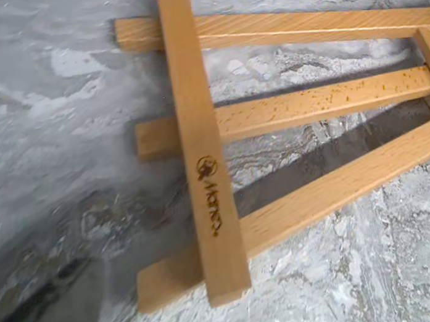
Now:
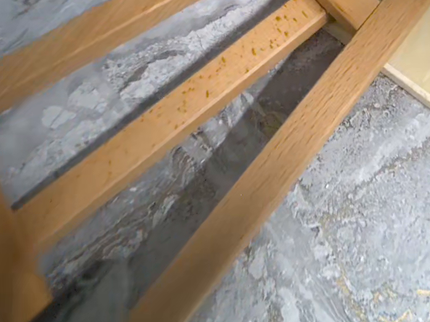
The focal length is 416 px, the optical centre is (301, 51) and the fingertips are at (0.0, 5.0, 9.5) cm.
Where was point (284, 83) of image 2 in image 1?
[389, 120]
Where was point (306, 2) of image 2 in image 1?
[425, 73]
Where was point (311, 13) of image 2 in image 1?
[426, 82]
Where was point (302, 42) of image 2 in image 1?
[411, 99]
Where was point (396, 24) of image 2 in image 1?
out of view
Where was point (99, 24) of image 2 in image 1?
[295, 24]
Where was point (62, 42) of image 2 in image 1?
[268, 23]
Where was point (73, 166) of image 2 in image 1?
[252, 101]
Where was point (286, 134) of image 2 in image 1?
[384, 152]
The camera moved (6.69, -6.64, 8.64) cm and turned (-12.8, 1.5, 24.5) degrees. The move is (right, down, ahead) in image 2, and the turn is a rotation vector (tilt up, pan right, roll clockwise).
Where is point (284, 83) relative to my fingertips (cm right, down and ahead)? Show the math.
Same point in image 1: (389, 120)
Lens distortion: small
With the camera's turn undone = (389, 120) rotated by (12.8, -1.5, -24.5) degrees = (379, -11)
Shift in x = 379 - 284 = 95 px
Pixels from centre = 379 - 301 = 78 px
Depth = (focal length * move right - pixels from centre * move ahead) / shift = (416 * 6.69 - 78 * 8.64) / 95 = (2783.04 - 673.92) / 95 = 2109.12 / 95 = 22.2 cm
Right of the camera = (x - centre x) * depth / focal length = (284 - 301) * 22.2 / 416 = -0.9 cm
Down from the camera = (y - centre y) * depth / focal length = (83 - 51) * 22.2 / 416 = 1.7 cm
Offset = (right, down, depth) - fingertips = (-0.9, 1.7, 22.2) - (0.0, 5.0, 9.5) = (-0.9, -3.3, 12.7) cm
Between the fingers? no
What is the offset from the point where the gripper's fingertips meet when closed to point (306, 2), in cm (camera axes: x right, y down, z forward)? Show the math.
Same point in image 1: (425, 73)
Lens distortion: small
With the camera's turn undone = (425, 73) rotated by (12.8, -1.5, -24.5) degrees = (395, -70)
Shift in x = 395 - 306 = 89 px
Pixels from centre = 395 - 301 = 94 px
Depth = (focal length * move right - pixels from centre * move ahead) / shift = (416 * 6.69 - 94 * 8.64) / 89 = (2783.04 - 812.16) / 89 = 1970.88 / 89 = 22.1 cm
Right of the camera = (x - centre x) * depth / focal length = (306 - 301) * 22.1 / 416 = 0.3 cm
Down from the camera = (y - centre y) * depth / focal length = (2 - 51) * 22.1 / 416 = -2.6 cm
Offset = (right, down, depth) - fingertips = (0.3, -2.6, 22.1) - (0.0, 5.0, 9.5) = (0.3, -7.6, 12.6) cm
Between the fingers? no
